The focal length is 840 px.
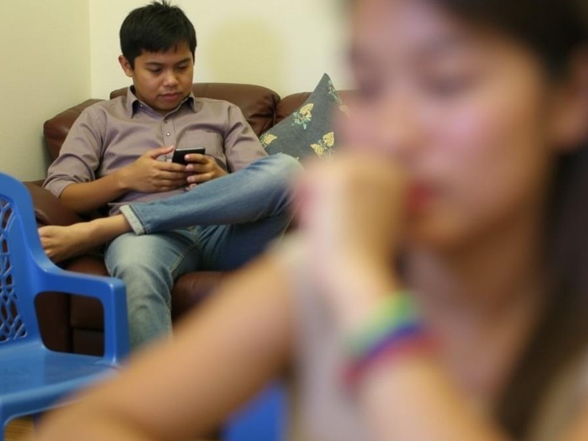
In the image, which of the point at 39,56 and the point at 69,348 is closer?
the point at 69,348

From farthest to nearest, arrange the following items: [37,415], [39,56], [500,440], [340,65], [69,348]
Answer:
1. [39,56]
2. [69,348]
3. [37,415]
4. [340,65]
5. [500,440]

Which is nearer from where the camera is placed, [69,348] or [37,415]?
[37,415]

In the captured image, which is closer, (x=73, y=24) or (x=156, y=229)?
(x=156, y=229)

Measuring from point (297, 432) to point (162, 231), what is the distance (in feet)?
5.70

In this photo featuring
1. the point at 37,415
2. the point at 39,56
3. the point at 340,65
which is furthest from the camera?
the point at 39,56

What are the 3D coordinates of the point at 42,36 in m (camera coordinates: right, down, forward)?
(-0.91, -0.67, 3.07)

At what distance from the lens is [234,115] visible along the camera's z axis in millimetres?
2814

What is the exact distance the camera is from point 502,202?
1.97ft

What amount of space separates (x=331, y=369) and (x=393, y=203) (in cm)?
17

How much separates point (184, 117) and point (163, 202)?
0.51 m

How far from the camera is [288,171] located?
242 centimetres

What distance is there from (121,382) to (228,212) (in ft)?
5.51

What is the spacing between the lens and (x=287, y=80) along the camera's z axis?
3.21 meters

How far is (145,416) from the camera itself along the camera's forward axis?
665mm

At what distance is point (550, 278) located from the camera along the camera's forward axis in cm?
66

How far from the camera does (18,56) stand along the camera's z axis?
2.91 m

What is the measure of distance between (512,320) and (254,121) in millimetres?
2393

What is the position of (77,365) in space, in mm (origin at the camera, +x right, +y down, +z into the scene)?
(-479, 321, 1890)

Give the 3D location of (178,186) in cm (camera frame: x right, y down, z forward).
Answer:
(-35, -10, 255)

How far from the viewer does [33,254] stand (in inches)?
79.9

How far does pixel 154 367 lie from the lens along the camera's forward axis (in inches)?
26.6

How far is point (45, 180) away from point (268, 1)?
111 centimetres
